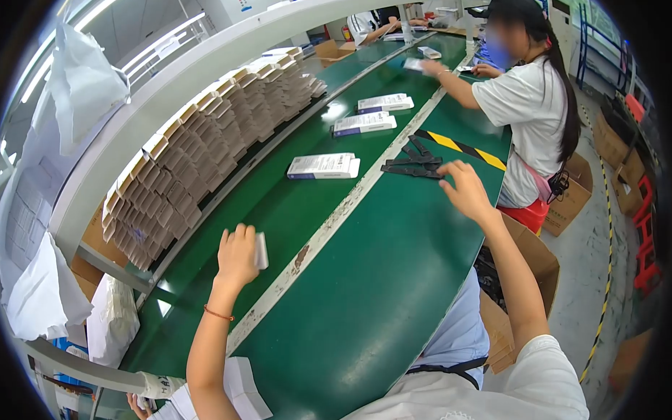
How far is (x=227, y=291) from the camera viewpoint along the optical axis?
0.296 metres

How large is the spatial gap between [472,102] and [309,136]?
590 millimetres

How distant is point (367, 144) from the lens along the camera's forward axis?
2.207 feet

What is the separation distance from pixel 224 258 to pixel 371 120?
60.3cm

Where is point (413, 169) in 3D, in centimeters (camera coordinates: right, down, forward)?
(19.9, -10.6, 54.5)

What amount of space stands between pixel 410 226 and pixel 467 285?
0.311 meters

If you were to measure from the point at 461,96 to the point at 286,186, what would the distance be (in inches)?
24.91

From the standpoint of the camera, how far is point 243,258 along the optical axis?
337 mm

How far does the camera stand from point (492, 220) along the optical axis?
0.291 metres

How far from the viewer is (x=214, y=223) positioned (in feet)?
2.281

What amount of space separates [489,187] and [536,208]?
559mm

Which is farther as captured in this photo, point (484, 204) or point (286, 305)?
point (286, 305)

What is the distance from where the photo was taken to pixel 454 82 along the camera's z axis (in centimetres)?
55.9

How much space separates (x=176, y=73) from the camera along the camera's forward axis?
0.567 ft

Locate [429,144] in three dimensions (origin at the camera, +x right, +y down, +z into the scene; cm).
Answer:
(26.8, -18.6, 57.6)

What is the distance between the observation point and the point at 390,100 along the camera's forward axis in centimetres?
73.9

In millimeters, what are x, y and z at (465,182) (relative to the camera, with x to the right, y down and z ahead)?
(215, -46, 323)

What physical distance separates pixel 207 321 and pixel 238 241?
15.5 cm

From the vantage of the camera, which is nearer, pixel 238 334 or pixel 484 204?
pixel 484 204

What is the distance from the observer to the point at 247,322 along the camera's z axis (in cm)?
42.9
